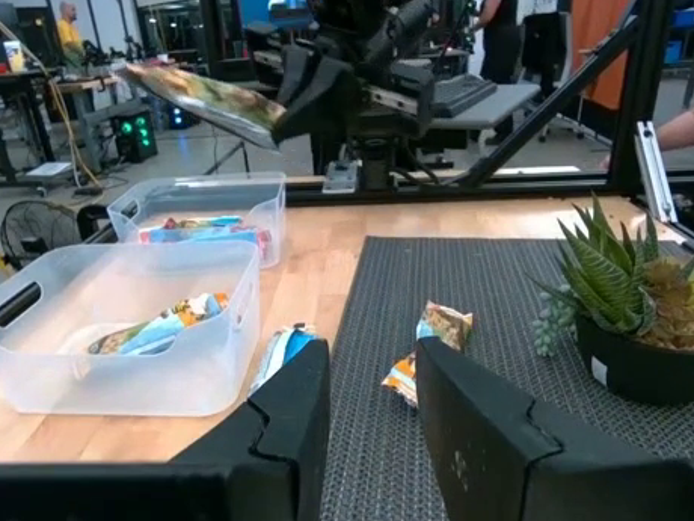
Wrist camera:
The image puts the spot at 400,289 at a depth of 0.508 metres.
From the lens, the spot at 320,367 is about 0.089 metres away.
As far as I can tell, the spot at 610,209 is 0.689 metres from the camera.
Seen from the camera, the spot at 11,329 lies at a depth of 0.377 metres.
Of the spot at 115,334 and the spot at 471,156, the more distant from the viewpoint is the spot at 471,156.
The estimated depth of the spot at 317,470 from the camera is 0.080 metres.
